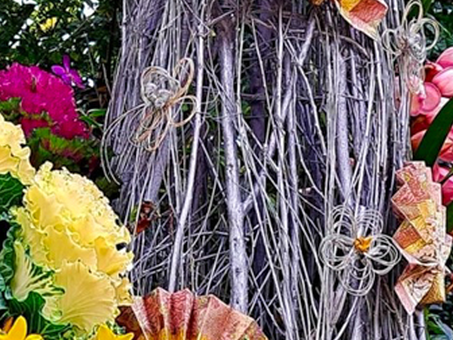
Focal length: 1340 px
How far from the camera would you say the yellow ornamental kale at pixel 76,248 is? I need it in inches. 44.7 in
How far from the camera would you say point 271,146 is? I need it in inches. 51.5 in
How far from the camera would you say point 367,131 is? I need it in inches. 52.6 in
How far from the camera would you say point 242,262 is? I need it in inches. 50.3 in
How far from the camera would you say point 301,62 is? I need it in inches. 52.4 in
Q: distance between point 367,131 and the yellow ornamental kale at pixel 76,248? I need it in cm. 36.3 cm
